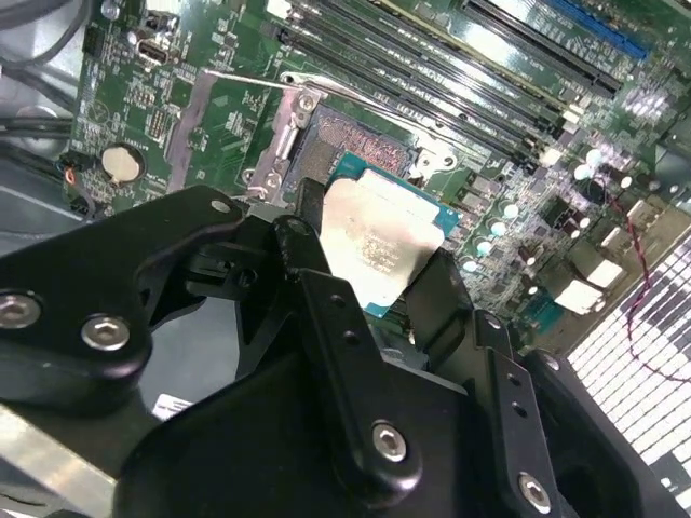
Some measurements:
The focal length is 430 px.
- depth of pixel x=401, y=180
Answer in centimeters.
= 13.8
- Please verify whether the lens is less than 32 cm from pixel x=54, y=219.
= yes
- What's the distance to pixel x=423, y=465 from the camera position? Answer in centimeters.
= 7.0
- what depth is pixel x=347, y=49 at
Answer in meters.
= 0.205
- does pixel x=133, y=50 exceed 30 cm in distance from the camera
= no
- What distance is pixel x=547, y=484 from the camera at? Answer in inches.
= 2.8
